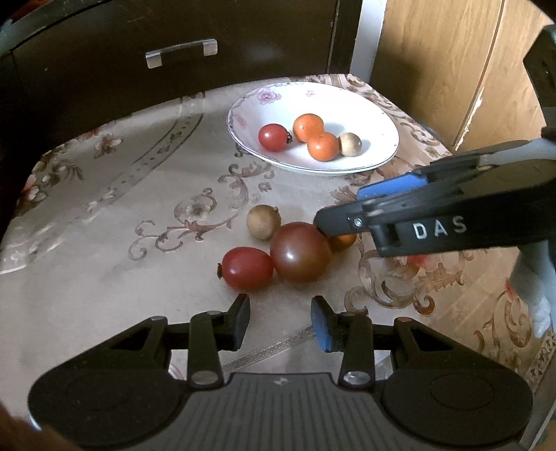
- If you measured from the camera, would point (119, 322) or point (222, 428) be closer?
= point (222, 428)
- From where the camera is, is point (261, 135) the more distant one compared to point (354, 108)?
= No
- distance camera point (256, 240)
Give it in metres. Roughly is fine.
= 0.20
- How far back from point (331, 265) is point (207, 175) along the optical axis in metres? Roughly is fine.
= 0.05
